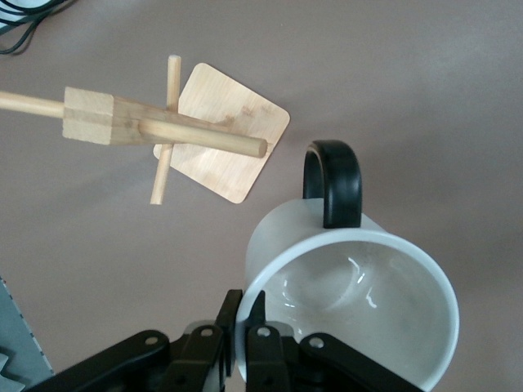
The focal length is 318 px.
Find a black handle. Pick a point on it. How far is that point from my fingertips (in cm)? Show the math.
Where the fingertips would meet: pixel (244, 319), depth ≈ 16.4 cm
Black handle: pixel (332, 179), depth ≈ 12.7 cm
Forward = object depth − fingertip depth = 12.7 − 16.4 = -3.7 cm
Right of the fingertips ≈ 3.8 cm
Down from the fingertips ≈ -7.0 cm
Straight-line distance = √(forward² + right² + down²) = √((-3.7)² + 3.8² + (-7.0)²) = 8.8 cm
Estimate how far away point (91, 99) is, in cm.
16.0
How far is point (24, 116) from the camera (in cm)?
50.6
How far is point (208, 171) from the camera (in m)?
0.491
